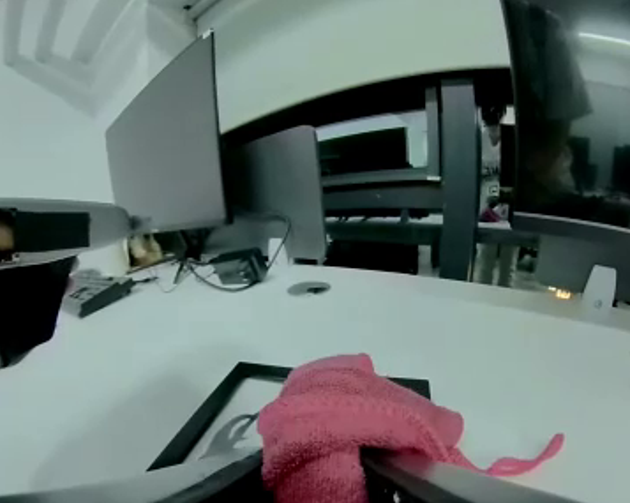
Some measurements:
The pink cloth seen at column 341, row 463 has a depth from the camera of 7 cm.
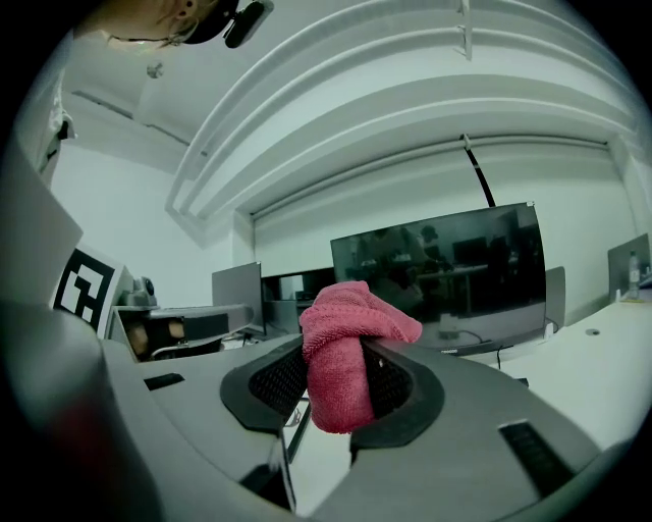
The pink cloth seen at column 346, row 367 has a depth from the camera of 8 cm.
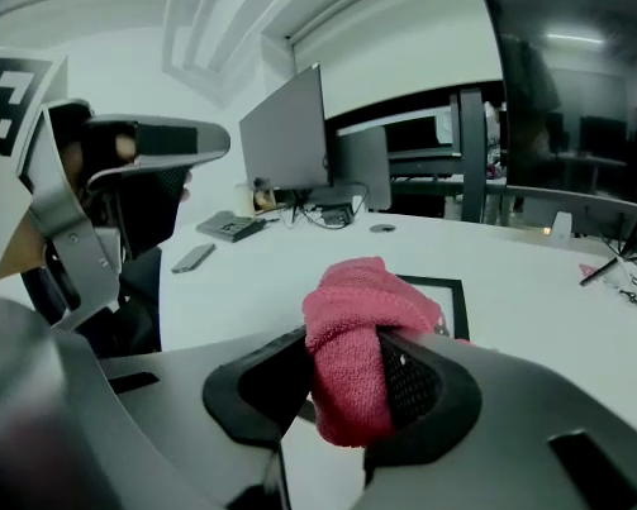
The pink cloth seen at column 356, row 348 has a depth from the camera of 8 cm.
